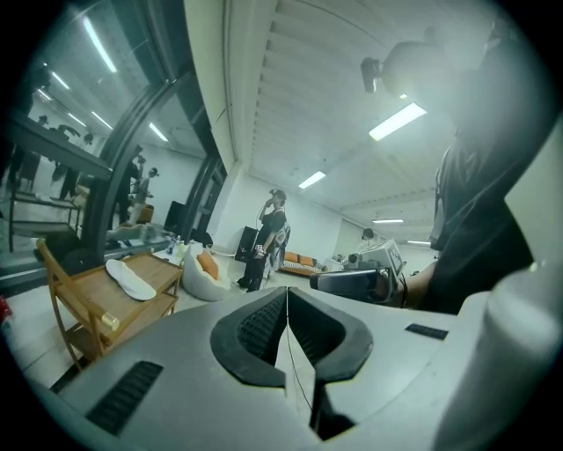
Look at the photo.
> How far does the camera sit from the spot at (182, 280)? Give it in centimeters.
140.8 cm
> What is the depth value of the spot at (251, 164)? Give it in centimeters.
376.0 cm
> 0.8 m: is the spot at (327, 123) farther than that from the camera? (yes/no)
yes
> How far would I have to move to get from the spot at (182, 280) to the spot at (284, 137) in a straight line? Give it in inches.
114.8 in
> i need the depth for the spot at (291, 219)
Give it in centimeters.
450.6 cm
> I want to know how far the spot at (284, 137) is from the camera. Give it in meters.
2.328 m
